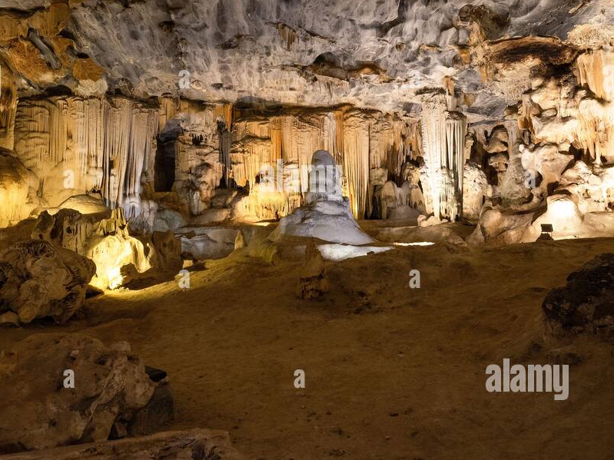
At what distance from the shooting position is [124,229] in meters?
15.4

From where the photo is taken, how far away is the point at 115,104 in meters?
19.2

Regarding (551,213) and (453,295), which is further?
(551,213)

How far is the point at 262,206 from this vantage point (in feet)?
67.0

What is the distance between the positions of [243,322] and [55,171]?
40.4 feet

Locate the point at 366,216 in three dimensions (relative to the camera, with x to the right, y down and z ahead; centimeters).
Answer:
(242, -55, 2138)

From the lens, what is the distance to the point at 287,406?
5.40 meters

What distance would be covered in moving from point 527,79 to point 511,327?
11956 mm

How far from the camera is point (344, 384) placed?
5987 millimetres

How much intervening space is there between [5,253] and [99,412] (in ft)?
27.8

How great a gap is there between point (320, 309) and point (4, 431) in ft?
21.2

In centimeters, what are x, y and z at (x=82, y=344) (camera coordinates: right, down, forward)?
(-199, 101, 462)

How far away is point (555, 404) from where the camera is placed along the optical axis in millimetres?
4829

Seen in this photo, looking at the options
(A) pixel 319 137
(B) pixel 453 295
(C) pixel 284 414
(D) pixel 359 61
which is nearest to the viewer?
(C) pixel 284 414

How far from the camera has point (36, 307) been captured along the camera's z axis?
10.5m

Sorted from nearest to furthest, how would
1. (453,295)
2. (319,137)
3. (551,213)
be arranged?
(453,295) < (551,213) < (319,137)

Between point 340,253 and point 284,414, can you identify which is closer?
point 284,414

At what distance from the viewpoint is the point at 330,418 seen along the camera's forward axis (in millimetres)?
4993

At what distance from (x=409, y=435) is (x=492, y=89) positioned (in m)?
16.8

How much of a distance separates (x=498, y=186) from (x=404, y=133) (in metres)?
4.80

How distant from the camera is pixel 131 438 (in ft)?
11.0

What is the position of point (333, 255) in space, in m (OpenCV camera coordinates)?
(0.63, 0.60, 12.55)

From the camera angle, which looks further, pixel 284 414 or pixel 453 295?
pixel 453 295
